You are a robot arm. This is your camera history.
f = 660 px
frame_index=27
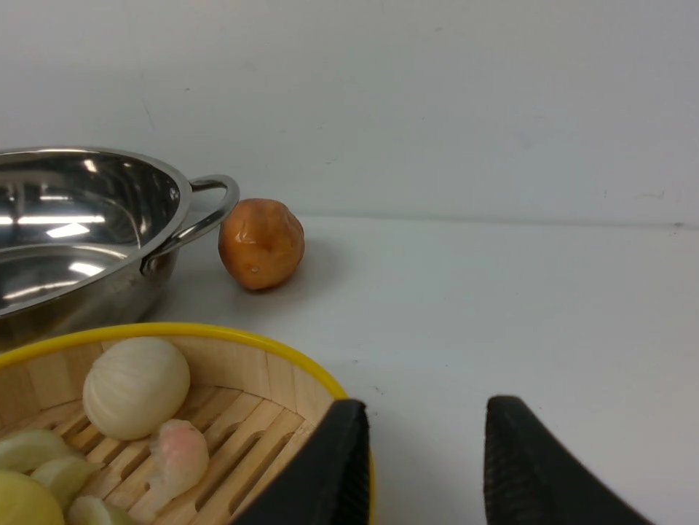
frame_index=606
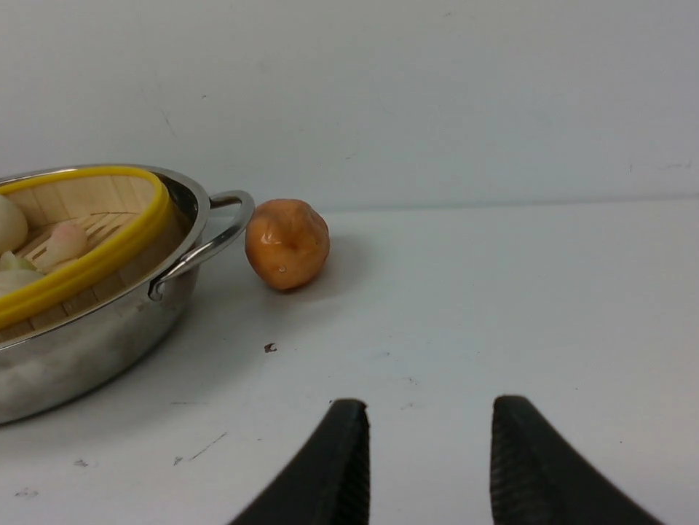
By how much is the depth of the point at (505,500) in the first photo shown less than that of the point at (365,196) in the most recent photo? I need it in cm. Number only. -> 48.3
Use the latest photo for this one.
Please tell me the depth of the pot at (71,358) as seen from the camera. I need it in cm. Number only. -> 37.2
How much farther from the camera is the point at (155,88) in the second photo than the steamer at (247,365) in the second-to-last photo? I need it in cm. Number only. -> 22.0
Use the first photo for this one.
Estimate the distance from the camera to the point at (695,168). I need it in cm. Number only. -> 51.4
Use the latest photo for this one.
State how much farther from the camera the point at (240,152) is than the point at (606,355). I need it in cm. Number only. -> 20.7
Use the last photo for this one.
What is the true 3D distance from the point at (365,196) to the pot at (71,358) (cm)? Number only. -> 29.0
